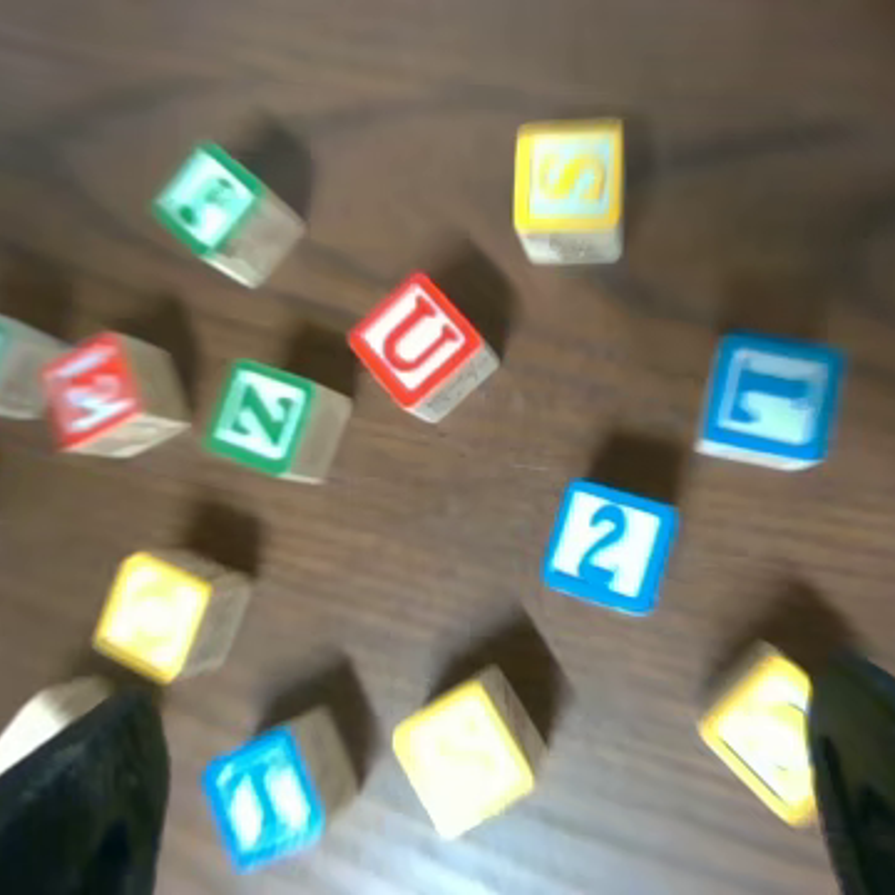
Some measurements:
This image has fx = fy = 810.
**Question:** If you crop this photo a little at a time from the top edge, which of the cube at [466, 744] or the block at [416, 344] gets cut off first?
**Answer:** The block

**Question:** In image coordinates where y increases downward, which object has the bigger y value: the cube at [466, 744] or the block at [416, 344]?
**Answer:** The cube

